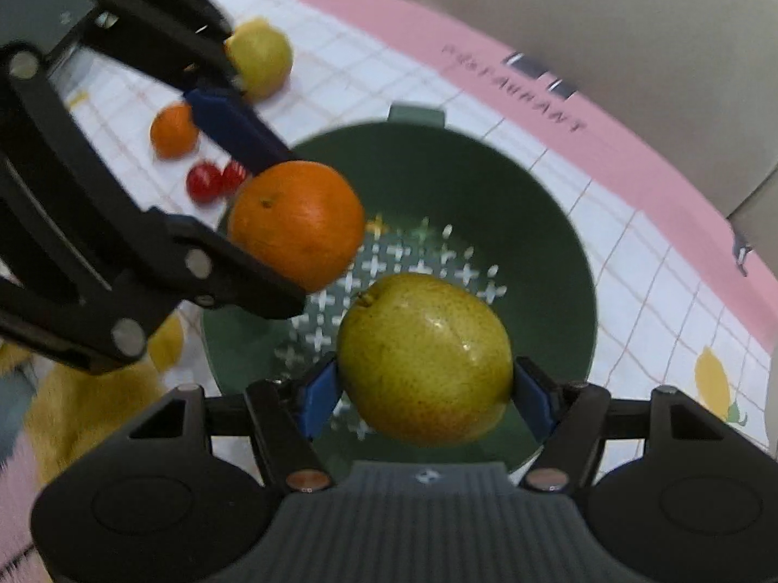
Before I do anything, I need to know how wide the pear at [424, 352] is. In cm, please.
5.7 centimeters
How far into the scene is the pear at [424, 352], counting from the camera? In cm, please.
11.5 centimeters
